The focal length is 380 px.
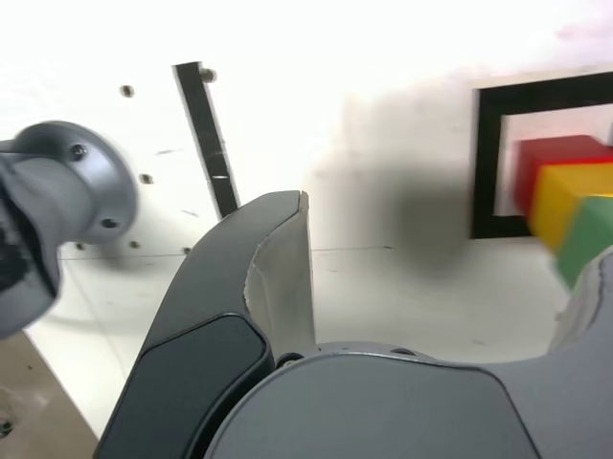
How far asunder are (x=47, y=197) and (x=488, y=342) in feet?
1.179

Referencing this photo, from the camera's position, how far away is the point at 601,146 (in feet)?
0.686

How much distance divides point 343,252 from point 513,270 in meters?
0.129

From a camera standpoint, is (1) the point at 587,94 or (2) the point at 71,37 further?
(2) the point at 71,37

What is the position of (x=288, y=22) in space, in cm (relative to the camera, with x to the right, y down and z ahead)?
(-0.9, -12.6, 22.5)

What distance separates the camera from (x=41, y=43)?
258 mm

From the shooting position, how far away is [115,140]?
11.20 inches

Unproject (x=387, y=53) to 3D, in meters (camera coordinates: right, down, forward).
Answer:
(0.051, -0.107, 0.224)

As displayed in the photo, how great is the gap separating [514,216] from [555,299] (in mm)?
84

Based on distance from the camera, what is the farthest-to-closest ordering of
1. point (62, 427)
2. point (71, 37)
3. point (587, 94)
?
point (62, 427)
point (71, 37)
point (587, 94)

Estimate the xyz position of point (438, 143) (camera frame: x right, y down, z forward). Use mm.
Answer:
(89, -57, 245)

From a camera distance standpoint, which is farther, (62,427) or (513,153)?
(62,427)

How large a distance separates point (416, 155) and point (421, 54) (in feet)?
0.204

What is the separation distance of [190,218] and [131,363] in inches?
8.75

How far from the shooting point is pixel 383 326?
1.083 feet

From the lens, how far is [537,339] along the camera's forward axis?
1.013 ft

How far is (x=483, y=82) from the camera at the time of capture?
8.78 inches

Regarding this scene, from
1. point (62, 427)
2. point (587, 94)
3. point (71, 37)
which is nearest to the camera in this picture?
point (587, 94)

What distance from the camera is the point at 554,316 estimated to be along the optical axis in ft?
0.968

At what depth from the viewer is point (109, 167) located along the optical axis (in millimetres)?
284

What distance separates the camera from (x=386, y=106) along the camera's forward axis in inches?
9.42

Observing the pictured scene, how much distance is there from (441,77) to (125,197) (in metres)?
0.245

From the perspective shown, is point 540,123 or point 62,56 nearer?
point 540,123
